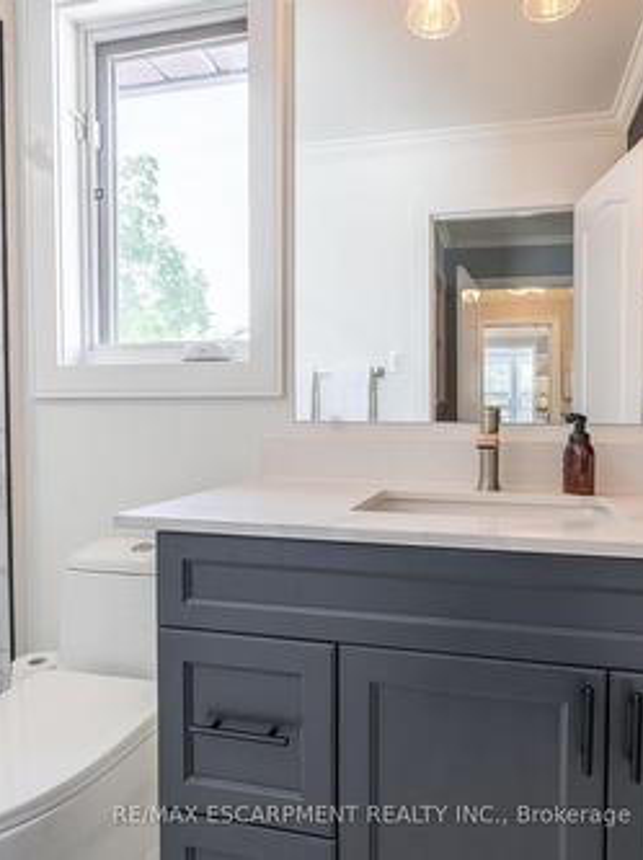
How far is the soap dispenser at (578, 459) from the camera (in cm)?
141.6
